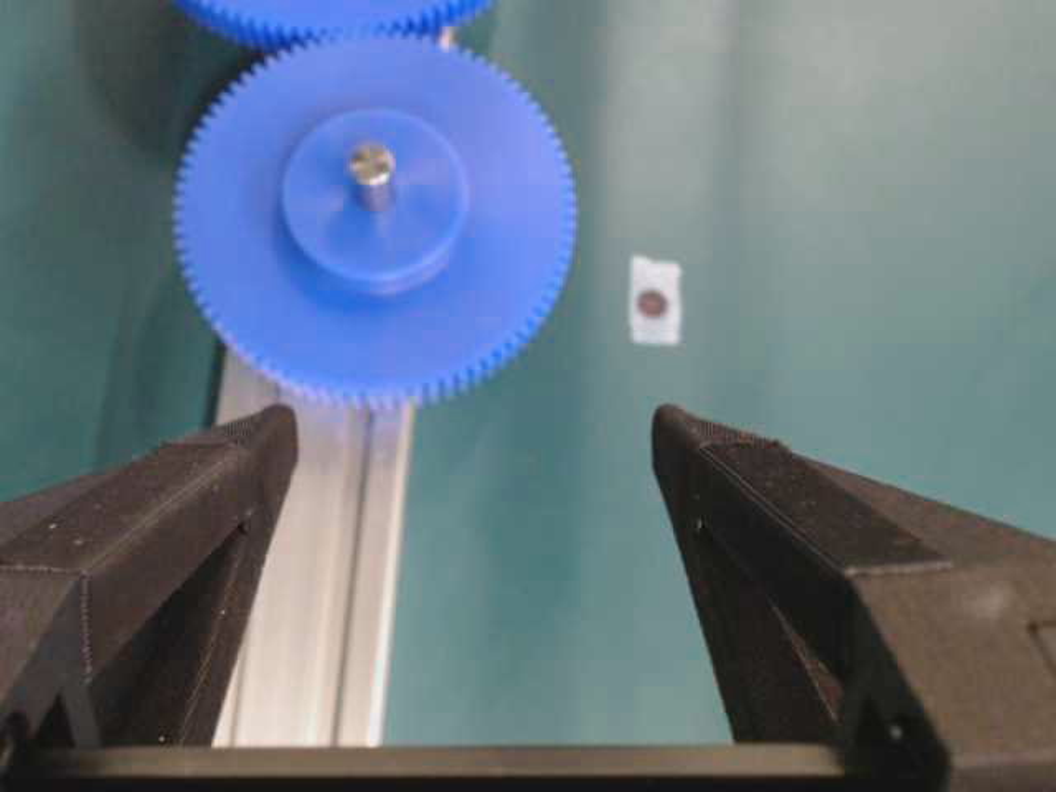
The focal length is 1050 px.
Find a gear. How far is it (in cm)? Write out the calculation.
Pixel: (368, 304)
Opposite edges: (175, 222), (575, 222)
Span in pixels = 575 - 175 = 400 px
Real span ≈ 12.1 cm
Depth = focal length · real span / span in pixels = 1050 · 12.1 / 400 = 31.8 cm
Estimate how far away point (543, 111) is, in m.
0.391
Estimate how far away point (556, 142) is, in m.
0.328
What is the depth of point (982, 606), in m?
0.092
